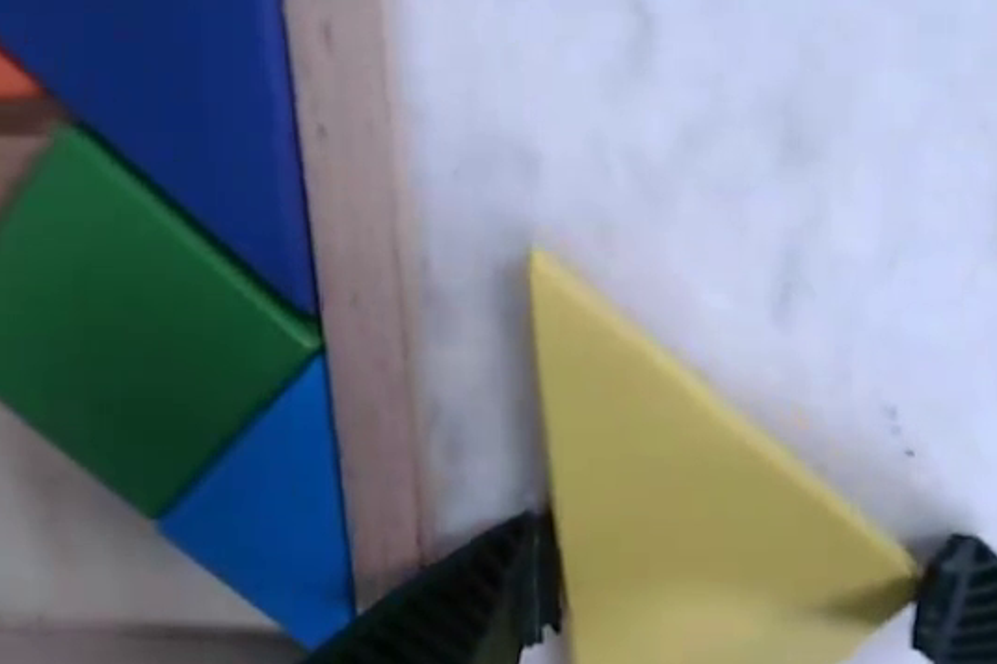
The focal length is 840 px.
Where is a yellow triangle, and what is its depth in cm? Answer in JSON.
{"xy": [683, 588], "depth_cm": 11.3}
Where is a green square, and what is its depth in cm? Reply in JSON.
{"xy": [125, 309], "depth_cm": 9.7}
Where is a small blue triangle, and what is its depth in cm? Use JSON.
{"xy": [257, 514], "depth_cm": 10.7}
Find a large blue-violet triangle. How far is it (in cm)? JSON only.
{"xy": [164, 84], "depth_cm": 8.7}
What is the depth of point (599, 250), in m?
0.100
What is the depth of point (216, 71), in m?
0.087
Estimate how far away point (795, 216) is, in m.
0.098
